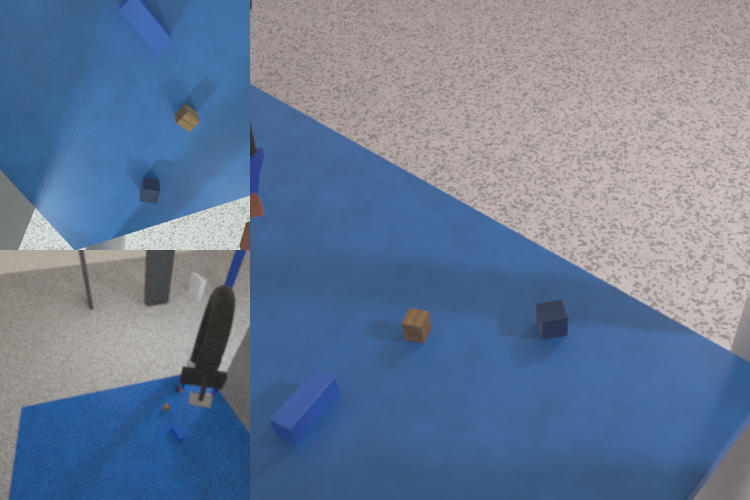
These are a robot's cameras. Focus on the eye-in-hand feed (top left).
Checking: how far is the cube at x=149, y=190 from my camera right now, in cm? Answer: 46.3
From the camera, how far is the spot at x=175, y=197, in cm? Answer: 50.8
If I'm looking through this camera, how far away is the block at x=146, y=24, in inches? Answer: 13.0
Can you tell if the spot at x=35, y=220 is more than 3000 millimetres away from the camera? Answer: No
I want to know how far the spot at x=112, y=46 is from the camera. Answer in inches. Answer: 14.7
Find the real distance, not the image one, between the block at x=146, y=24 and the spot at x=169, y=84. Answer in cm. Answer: 9.8
